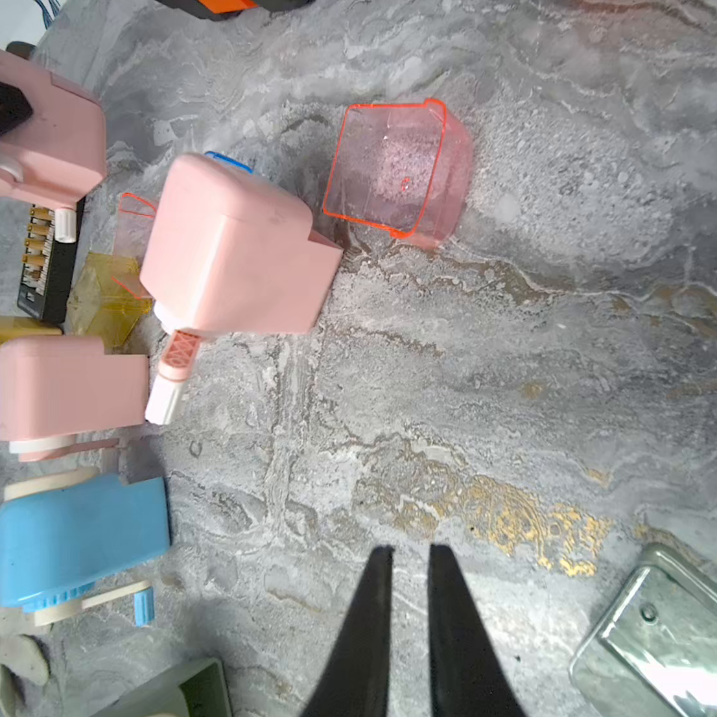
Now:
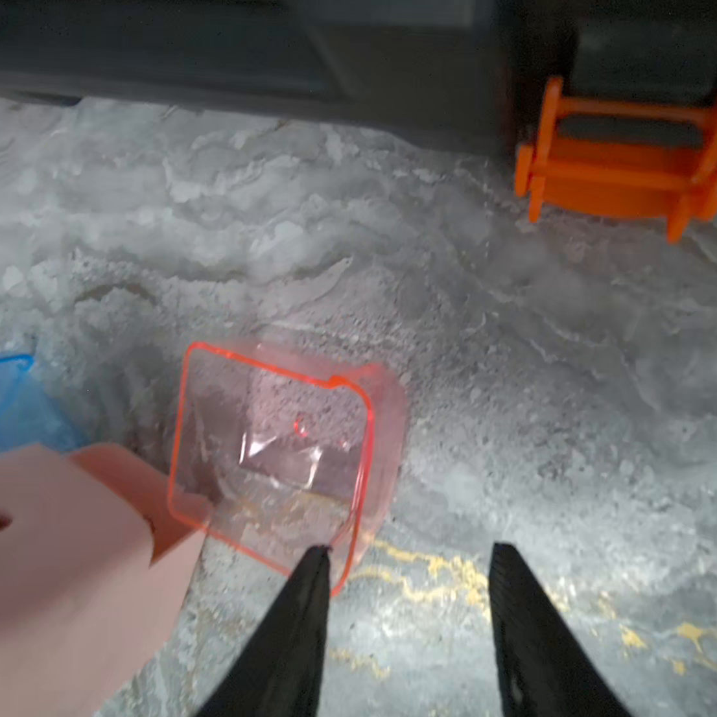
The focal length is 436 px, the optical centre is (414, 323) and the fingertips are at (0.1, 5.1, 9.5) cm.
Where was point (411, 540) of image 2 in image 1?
[468, 254]
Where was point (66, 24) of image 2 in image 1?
out of view
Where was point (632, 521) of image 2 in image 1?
[624, 215]
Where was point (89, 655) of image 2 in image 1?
[271, 273]
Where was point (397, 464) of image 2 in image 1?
[464, 200]
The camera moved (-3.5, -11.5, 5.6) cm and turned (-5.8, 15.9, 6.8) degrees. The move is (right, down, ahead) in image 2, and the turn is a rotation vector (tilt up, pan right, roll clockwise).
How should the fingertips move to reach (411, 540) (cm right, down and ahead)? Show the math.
In image 1: (468, 254)
Lens distortion: small
Corrected for the turn = (468, 254) rotated by (5.8, -15.9, -6.8) degrees = (335, 208)
Disparity in y = 208 - 540 = -332 px
Pixels from centre = 208 - 323 = -115 px
Depth = (focal length * move down - pixels from centre * move ahead) / disparity = (436 * (-11.5) - (-115) * 5.6) / (-332) = (-5014 - (-644)) / (-332) = -4370 / (-332) = 13.2 cm
Right of the camera ≈ -0.1 cm
Down from the camera ≈ 6.1 cm
Offset = (right, down, depth) - fingertips = (-0.1, 6.1, 13.2) - (0.1, 5.1, 9.5) = (-0.2, 1.0, 3.7) cm
Between the fingers? no
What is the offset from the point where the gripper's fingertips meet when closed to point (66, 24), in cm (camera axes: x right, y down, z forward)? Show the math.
In image 1: out of view, so can't triangulate
Estimated depth ≈ 10.2 cm
Right of the camera ≈ -8.2 cm
Down from the camera ≈ -6.6 cm
Offset = (right, down, depth) - fingertips = (-8.2, -6.6, 10.2) - (0.1, 5.1, 9.5) = (-8.3, -11.7, 0.7) cm
Between the fingers? no
